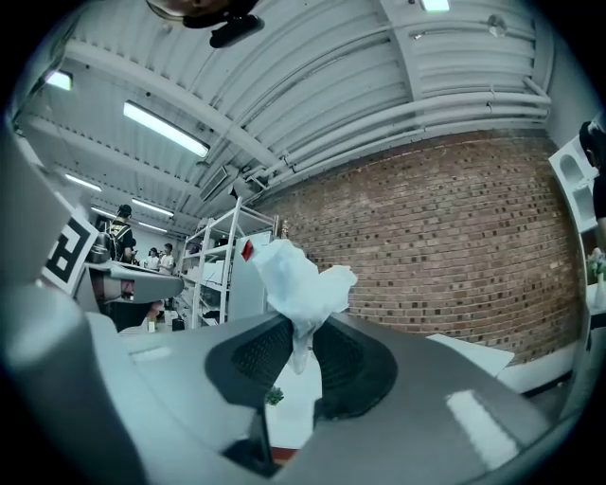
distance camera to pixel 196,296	165 cm.
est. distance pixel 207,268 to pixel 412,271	226 cm.
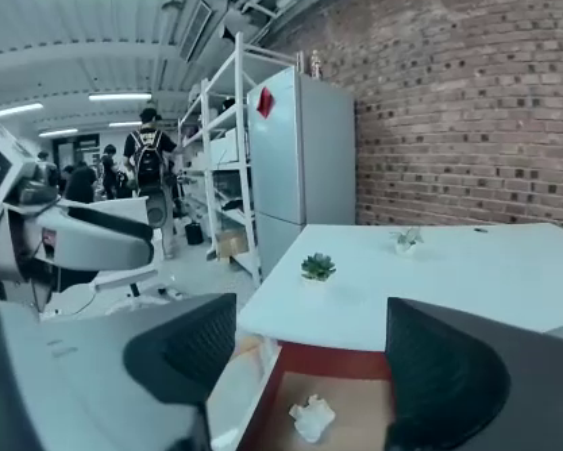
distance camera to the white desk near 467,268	40 cm.
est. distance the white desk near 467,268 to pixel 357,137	116 cm.
